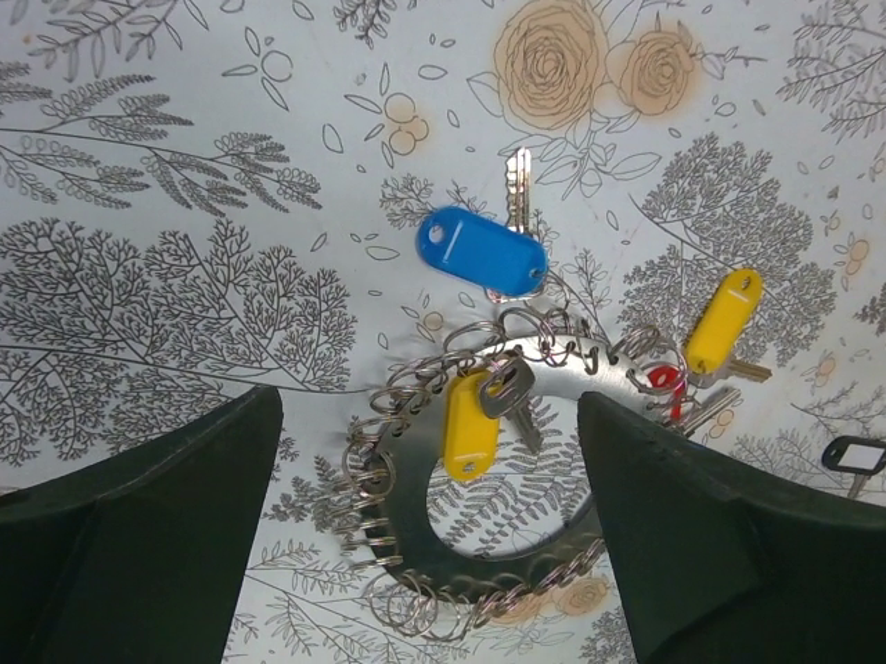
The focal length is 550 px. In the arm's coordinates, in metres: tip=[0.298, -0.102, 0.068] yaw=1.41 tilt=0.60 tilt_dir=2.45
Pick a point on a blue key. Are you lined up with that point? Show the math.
Blue key: pixel (465, 245)
Spot straight below the gripper: (383, 339)
Offset right in the image ≈ 0.027 m
Offset up in the image ≈ 0.034 m
Image right, in the arm's axes = (cos(yaw), sin(yaw)) = (cos(1.41), sin(1.41)) = (0.160, 0.987)
Image up, in the arm's axes = (-sin(yaw), cos(yaw)) = (-0.987, 0.160)
Move = offset right * image right + offset up * image up = 0.027 * (0.160, 0.987) + 0.034 * (-0.987, 0.160) = (-0.029, 0.032) m
Target = tip + move = (0.298, -0.102) + (-0.029, 0.032) = (0.269, -0.070) m
Length of the move = sqrt((-0.029)^2 + 0.032^2) = 0.043 m
Lined up (within 0.02 m)? 0.043 >= 0.02, so no
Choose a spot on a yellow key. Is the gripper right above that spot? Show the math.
Yellow key: pixel (737, 298)
Spot straight below the gripper: (383, 339)
Offset right in the image ≈ 0.152 m
Offset up in the image ≈ 0.003 m
Image right, in the arm's axes = (cos(yaw), sin(yaw)) = (cos(1.41), sin(1.41)) = (0.160, 0.987)
Image up, in the arm's axes = (-sin(yaw), cos(yaw)) = (-0.987, 0.160)
Move = offset right * image right + offset up * image up = 0.152 * (0.160, 0.987) + 0.003 * (-0.987, 0.160) = (0.021, 0.151) m
Target = tip + move = (0.298, -0.102) + (0.021, 0.151) = (0.319, 0.049) m
Length of the move = sqrt(0.021^2 + 0.151^2) = 0.152 m
Lined up (within 0.02 m)? 0.152 >= 0.02, so no
